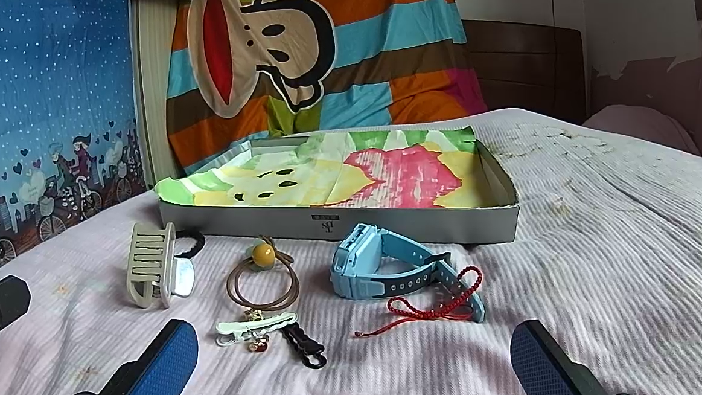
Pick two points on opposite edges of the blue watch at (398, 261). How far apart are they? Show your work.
Real size ≈ 7.8 cm
Opposite edges: (332, 261), (449, 261)
Size in pixels = 449 − 332 = 117 px
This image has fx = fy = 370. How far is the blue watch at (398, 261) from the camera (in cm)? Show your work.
Distance = focal length × real size ÷ size in pixels = 370 × 7.8 ÷ 117 = 24.7 cm
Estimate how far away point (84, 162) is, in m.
0.893
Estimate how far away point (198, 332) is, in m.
0.222
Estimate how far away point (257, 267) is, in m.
0.286
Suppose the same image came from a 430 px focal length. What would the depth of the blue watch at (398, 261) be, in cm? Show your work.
Distance = focal length × real size ÷ size in pixels = 430 × 7.8 ÷ 117 = 28.7 cm
